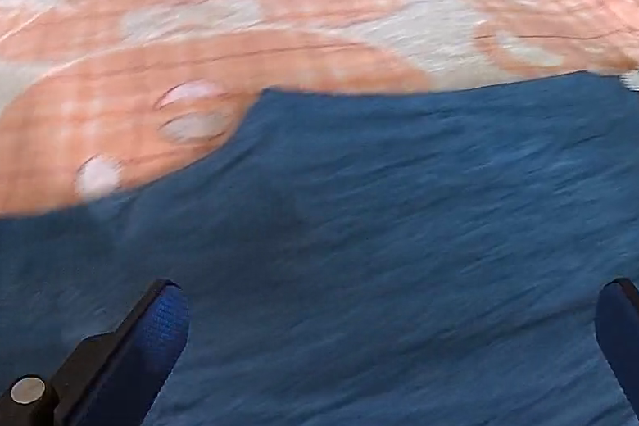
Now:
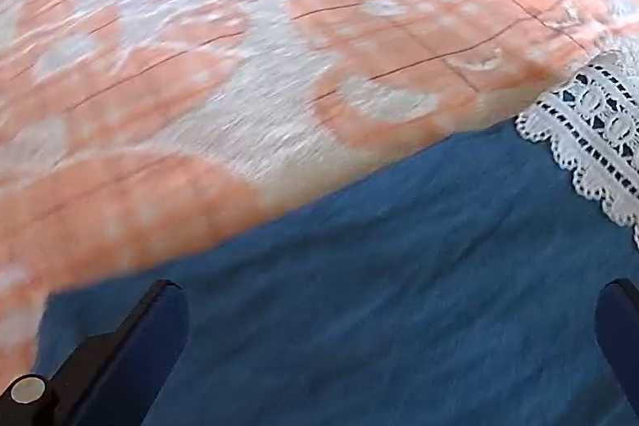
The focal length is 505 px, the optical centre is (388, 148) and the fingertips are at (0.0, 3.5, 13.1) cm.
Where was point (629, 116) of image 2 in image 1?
out of view
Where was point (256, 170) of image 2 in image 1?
[431, 67]
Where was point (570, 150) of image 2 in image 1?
out of view
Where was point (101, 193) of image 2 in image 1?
[296, 53]
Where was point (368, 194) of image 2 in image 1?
[519, 92]
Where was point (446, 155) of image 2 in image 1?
[576, 81]
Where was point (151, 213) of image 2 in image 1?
[342, 73]
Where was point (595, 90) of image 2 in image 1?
out of view
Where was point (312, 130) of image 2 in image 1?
[473, 54]
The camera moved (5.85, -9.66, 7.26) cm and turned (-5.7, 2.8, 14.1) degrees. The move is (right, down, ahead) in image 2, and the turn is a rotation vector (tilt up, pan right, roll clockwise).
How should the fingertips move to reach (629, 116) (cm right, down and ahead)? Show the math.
In image 1: out of view, so can't triangulate
Estimated depth ≈ 21.0 cm
Right of the camera ≈ 10.9 cm
Down from the camera ≈ -1.4 cm
From the fingertips = (right, down, depth) − fingertips = (10.9, -1.4, 21.0) − (0.0, 3.5, 13.1) = (10.9, -4.9, 7.9) cm
Is that point where the fingertips would close? no
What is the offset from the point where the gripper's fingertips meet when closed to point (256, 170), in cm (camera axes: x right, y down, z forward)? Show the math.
In image 1: (431, 67)
Lens distortion: small
Corrected for the turn = (431, 67) rotated by (5.7, -2.8, -14.1) degrees = (379, 10)
Parallax in y = 10 − 170 = -160 px
Pixels from centre = 10 − 148 = -138 px
Depth = (focal length × move down − pixels from centre × move ahead) / parallax = (505 × (-9.66) − (-138) × 7.26) / (-160) = (-4878.3 − (-1001.88)) / (-160) = -3876.42 / (-160) = 24.2 cm
Right of the camera ≈ -6.5 cm
Down from the camera ≈ 1.1 cm
From the fingertips = (right, down, depth) − fingertips = (-6.5, 1.1, 24.2) − (0.0, 3.5, 13.1) = (-6.5, -2.4, 11.1) cm
Is that point where the fingertips would close? no
